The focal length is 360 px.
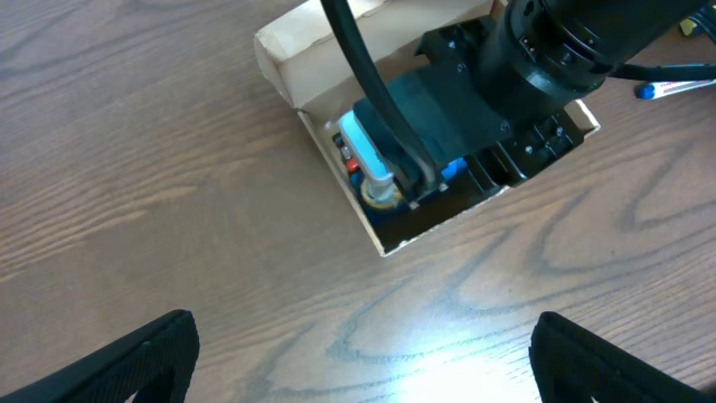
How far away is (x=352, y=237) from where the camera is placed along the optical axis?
37.1 centimetres

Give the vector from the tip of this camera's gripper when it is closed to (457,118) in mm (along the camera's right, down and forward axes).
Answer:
(50, -76, 89)

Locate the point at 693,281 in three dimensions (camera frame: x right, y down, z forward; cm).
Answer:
(31.0, 7.4, 33.6)

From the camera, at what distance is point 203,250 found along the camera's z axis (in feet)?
1.257

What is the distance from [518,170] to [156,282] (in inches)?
14.56

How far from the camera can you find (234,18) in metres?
0.425

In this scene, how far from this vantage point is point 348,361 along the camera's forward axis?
0.352m

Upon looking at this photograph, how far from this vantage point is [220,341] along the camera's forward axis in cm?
36.6

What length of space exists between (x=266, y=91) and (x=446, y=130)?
0.284 metres

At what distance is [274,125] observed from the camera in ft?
1.307

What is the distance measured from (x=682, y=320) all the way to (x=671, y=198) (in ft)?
0.374

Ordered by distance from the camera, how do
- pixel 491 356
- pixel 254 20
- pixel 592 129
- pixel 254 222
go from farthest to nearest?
pixel 254 20 > pixel 254 222 > pixel 491 356 > pixel 592 129

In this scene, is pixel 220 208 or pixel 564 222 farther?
pixel 220 208

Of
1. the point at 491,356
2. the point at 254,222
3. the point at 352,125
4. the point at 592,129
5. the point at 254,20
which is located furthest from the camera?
the point at 254,20

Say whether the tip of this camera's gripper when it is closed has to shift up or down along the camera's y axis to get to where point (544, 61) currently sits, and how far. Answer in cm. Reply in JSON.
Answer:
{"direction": "up", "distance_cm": 9.6}

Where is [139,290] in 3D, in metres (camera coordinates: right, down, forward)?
(-0.235, 0.094, 0.383)

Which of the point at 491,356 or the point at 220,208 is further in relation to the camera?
the point at 220,208

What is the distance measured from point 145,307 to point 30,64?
336 mm

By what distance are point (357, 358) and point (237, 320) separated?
127 millimetres

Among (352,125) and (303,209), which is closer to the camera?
(352,125)

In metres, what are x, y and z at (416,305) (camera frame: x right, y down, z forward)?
(0.055, 0.101, 0.355)

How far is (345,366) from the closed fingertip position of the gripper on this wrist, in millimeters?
286

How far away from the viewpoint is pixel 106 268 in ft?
1.278

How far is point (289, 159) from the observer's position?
1.282 ft

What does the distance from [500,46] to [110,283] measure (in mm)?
430

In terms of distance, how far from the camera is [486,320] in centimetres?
34.7

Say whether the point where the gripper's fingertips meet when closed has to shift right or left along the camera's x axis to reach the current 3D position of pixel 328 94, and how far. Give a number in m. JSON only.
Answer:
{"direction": "left", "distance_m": 0.026}
